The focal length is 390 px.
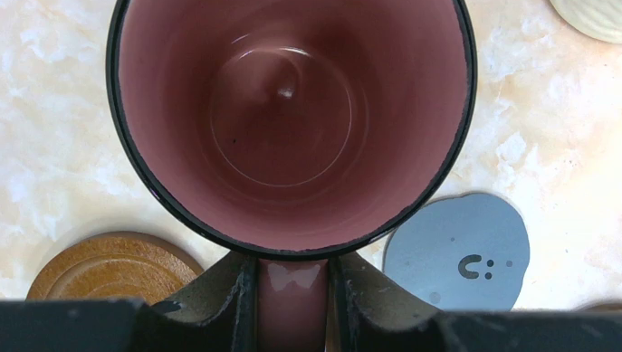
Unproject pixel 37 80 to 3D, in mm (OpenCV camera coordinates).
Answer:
(-150, -53, 207)

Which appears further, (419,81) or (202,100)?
(202,100)

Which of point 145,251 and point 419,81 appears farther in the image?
point 145,251

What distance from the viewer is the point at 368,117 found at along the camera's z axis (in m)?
0.140

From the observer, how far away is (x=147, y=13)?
91mm

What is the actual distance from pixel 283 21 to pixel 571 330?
126 millimetres

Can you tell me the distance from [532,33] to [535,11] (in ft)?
0.038

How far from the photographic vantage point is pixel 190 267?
21.3 centimetres

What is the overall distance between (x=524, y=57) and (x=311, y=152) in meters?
0.145

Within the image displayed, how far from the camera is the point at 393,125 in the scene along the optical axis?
12.3 cm

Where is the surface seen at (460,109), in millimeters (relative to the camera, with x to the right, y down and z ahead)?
(36, -16, 96)

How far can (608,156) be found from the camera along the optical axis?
229 mm

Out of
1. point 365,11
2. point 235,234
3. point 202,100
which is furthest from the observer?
point 202,100

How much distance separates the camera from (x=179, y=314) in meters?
0.067

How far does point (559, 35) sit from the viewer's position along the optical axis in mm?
222

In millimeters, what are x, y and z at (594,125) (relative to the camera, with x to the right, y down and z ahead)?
(161, -29, 227)

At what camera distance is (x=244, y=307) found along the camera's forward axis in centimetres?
7.9

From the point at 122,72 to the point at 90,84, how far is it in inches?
5.81

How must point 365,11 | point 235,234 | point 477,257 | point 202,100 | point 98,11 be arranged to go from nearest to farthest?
point 235,234 < point 365,11 < point 202,100 < point 98,11 < point 477,257

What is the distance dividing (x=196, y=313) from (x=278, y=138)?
9.9 cm

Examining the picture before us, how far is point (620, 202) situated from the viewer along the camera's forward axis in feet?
0.762

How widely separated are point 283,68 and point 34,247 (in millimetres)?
179
